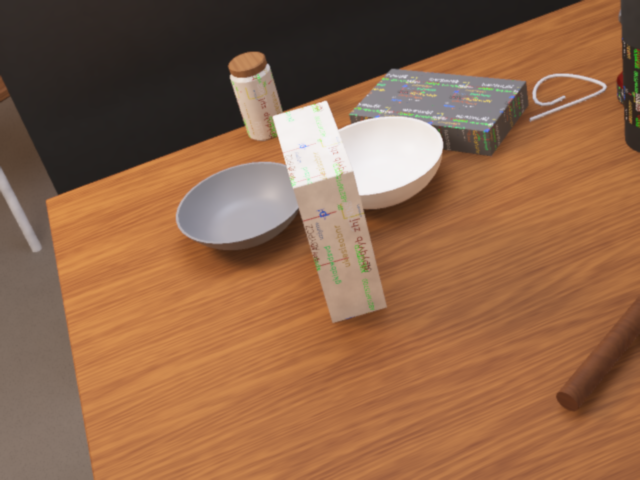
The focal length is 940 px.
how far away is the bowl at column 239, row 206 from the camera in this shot That's 1.35 m.
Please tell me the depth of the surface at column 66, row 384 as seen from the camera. Looks like 2.17 m.
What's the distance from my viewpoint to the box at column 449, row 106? 1.36 m, roughly.
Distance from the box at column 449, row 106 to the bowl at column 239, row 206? It's about 0.34 m.
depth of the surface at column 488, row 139 1.30 m or so.
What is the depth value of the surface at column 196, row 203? Maybe 1.33 m.
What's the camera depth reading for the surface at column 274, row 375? Depth: 1.07 m.
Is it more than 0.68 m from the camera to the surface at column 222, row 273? yes
